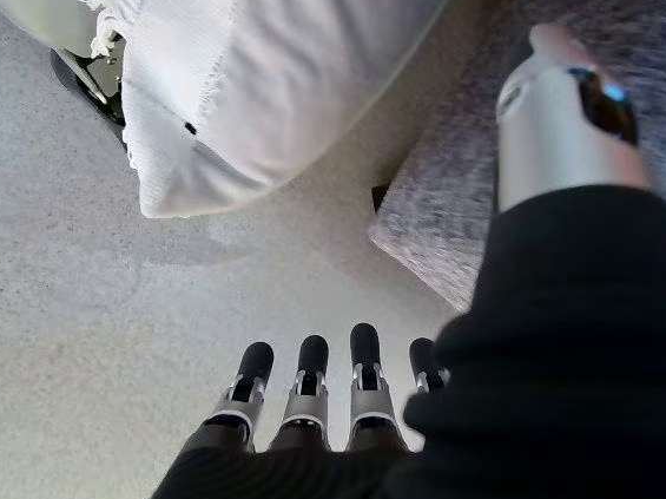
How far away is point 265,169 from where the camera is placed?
0.553ft

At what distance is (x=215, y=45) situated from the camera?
5.53 inches

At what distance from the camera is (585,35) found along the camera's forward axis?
14.8 centimetres

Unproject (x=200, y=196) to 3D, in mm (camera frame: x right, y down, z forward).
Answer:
(-59, -24, 162)

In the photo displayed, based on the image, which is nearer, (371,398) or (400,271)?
(371,398)

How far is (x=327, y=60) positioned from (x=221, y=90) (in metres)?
0.05

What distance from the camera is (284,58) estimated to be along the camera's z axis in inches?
5.77

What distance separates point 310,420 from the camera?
0.10 metres

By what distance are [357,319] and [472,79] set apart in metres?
0.34

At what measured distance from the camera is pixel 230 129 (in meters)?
0.15

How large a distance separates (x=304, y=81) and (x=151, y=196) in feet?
0.27

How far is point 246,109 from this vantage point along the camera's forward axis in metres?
0.15

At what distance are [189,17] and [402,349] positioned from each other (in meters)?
0.47

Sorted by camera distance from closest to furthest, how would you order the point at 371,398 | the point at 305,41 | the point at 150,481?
the point at 371,398 → the point at 305,41 → the point at 150,481

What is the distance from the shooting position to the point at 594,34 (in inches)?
5.74

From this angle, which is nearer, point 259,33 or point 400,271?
point 259,33

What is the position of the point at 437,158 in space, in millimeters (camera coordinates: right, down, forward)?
(53, -46, 183)
